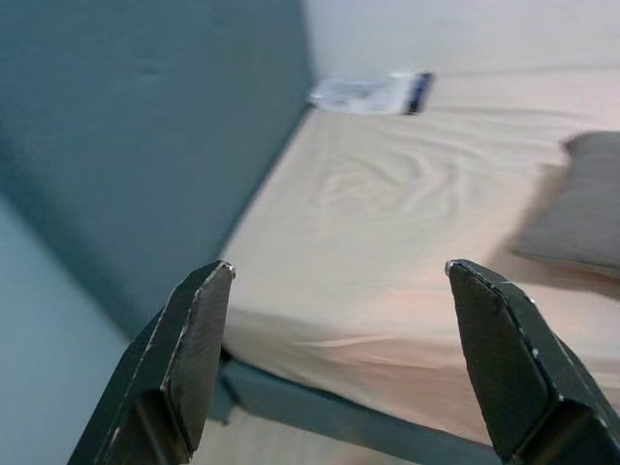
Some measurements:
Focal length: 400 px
pixel (x=559, y=82) depth (from camera) (millimetres): 911
pixel (x=301, y=197) depth (from camera) (millimetres): 797
pixel (x=589, y=426) depth (from camera) (millimetres): 62
pixel (x=308, y=19) depth (from camera) (millimetres): 1020
